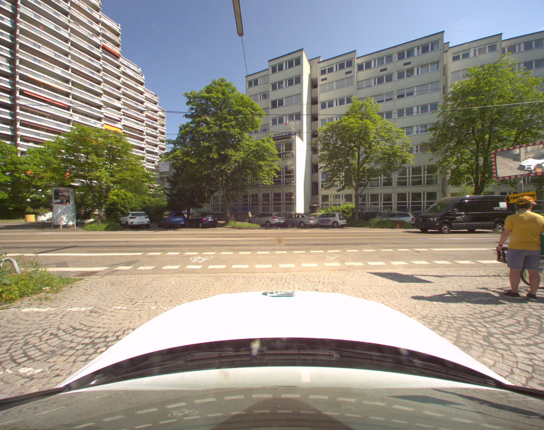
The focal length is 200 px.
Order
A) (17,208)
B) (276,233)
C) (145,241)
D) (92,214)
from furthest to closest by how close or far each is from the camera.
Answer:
(17,208) > (92,214) > (276,233) > (145,241)

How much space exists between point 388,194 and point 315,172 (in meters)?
12.7

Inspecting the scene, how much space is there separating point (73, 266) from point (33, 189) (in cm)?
4299

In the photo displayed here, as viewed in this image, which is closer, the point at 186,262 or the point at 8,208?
the point at 186,262

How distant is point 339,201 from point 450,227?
2401cm

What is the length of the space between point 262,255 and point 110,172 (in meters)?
24.4

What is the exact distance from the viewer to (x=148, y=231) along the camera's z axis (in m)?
17.8

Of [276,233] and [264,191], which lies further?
[264,191]

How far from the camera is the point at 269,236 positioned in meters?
12.6

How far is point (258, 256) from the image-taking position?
7485 millimetres

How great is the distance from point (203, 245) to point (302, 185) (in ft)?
74.8

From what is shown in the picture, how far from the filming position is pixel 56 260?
22.9ft

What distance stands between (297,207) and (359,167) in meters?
9.84

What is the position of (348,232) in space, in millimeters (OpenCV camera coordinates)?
(5390, 1355, 15069)

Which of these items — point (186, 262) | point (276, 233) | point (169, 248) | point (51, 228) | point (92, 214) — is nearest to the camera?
point (186, 262)

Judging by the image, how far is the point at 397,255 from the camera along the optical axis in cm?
723

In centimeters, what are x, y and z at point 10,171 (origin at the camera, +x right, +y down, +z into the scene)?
(-3923, -620, 3010)

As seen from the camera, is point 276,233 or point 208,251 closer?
point 208,251

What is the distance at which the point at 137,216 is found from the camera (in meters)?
18.7

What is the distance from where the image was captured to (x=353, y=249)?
27.6 ft

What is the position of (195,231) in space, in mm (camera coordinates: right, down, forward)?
(-6622, 1430, 16841)

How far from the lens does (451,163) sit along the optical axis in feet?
81.9

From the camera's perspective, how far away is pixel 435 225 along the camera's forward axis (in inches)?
541
